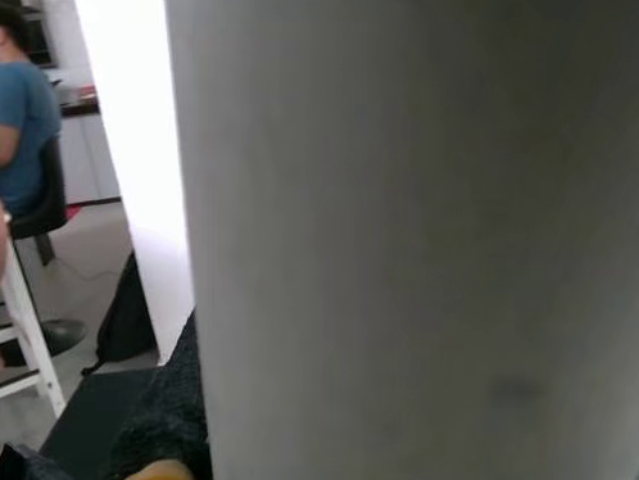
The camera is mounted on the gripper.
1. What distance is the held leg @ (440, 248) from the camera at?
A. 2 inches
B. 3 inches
A
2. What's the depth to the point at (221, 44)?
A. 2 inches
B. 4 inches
A
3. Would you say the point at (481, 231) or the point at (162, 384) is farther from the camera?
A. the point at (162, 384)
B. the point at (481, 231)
A
